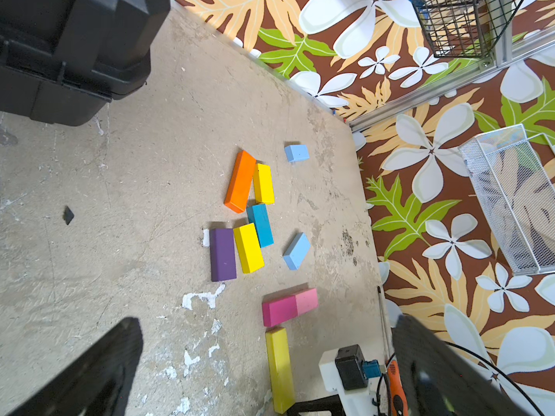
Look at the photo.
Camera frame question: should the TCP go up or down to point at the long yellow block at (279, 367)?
Down

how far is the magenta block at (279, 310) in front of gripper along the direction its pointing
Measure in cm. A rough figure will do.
About 20 centimeters

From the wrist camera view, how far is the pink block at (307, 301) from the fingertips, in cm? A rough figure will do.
About 36 centimeters

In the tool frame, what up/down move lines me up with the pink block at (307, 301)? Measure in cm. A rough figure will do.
Down 27 centimeters

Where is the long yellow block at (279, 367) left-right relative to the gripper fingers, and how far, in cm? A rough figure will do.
Right 1 centimeter

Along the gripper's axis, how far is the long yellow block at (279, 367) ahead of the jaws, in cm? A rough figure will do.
About 15 centimeters

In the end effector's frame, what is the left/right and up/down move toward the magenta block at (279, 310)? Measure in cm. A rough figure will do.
Right 1 centimeter and down 23 centimeters

